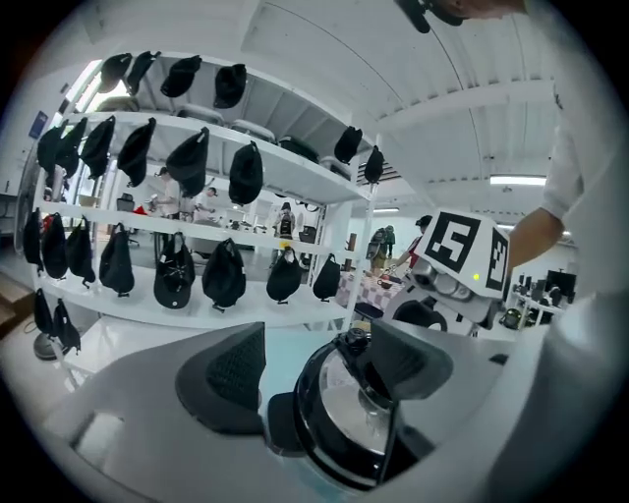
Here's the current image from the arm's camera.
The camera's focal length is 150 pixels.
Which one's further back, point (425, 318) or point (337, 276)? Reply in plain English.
I think point (337, 276).
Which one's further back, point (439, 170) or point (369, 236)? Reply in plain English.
I think point (439, 170).
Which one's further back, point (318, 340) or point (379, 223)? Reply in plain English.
I think point (379, 223).
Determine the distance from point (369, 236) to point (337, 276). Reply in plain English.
approx 15.9 in
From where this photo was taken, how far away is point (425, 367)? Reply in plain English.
1.5 in from the camera.
